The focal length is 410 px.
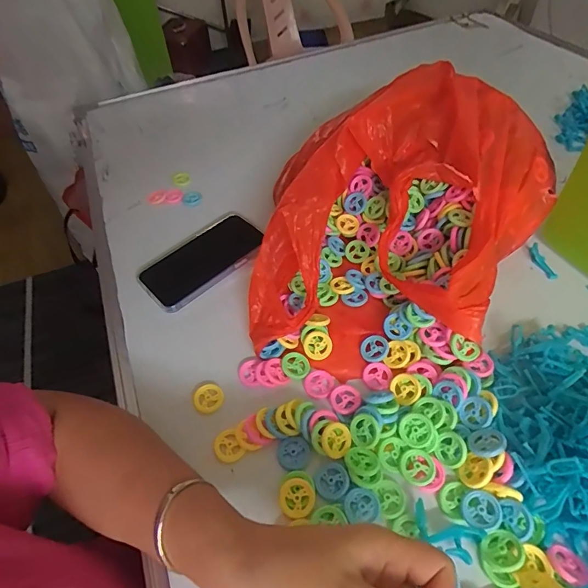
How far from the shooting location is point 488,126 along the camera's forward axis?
0.463 metres

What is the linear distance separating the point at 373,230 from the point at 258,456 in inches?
11.68

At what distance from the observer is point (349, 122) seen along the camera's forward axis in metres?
0.474

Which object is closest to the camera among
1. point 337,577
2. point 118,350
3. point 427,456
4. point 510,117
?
point 337,577

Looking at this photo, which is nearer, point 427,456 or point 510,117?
point 427,456

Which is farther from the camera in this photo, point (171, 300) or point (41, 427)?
point (171, 300)

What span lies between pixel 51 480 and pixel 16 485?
0.90 inches

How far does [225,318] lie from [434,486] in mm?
281

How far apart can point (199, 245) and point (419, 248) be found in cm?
27.8

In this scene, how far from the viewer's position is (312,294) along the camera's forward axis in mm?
426

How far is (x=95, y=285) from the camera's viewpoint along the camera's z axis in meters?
1.135

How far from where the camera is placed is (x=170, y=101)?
2.943ft

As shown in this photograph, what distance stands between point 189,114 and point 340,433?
34.22 inches

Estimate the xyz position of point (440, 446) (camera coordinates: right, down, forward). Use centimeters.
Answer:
(12.9, 13.4, 35.7)

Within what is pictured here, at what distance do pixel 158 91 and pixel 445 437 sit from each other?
0.857 metres

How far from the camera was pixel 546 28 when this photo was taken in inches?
62.81

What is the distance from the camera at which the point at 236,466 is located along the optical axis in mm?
362

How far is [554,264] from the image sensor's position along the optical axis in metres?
0.481

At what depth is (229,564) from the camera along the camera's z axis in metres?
0.226

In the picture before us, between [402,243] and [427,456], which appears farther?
[402,243]

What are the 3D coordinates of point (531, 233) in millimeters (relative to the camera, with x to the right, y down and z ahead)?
(279, -71, 477)

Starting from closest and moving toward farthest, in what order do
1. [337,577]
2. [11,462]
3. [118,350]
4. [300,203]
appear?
[337,577] < [11,462] < [300,203] < [118,350]

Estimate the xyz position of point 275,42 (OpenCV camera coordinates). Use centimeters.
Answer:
(-6.9, -94.7, 152.6)
